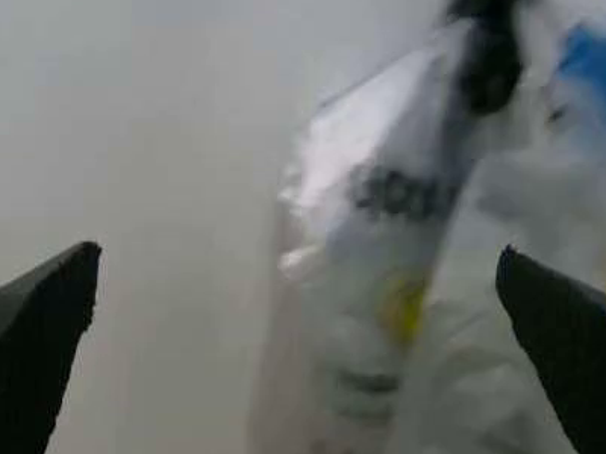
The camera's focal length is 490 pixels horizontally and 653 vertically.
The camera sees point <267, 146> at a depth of 48 cm.
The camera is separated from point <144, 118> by 45 cm.
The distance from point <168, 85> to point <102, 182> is 9 cm.
